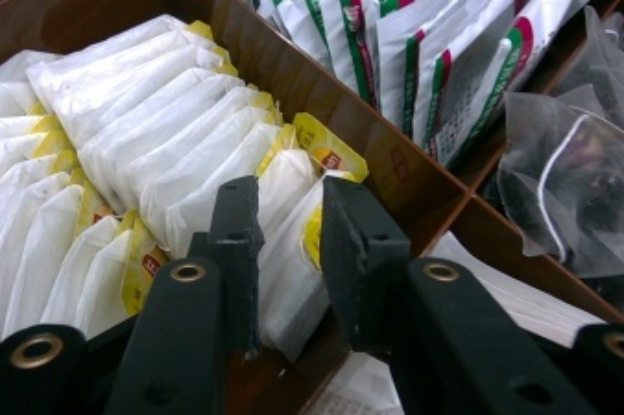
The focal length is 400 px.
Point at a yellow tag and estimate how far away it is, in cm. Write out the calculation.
Location: (329, 150)
Endpoints: (294, 122), (362, 180)
Size in the image = sqrt((362 - 294)**2 + (180 - 122)**2) = 89 px
Physical size ~ 3.1 cm
Depth = focal length * physical size / size in the image = 400 * 3.1 / 89 = 13.9 cm
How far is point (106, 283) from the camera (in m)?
0.105
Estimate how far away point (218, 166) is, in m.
0.120
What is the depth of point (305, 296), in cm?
11.7
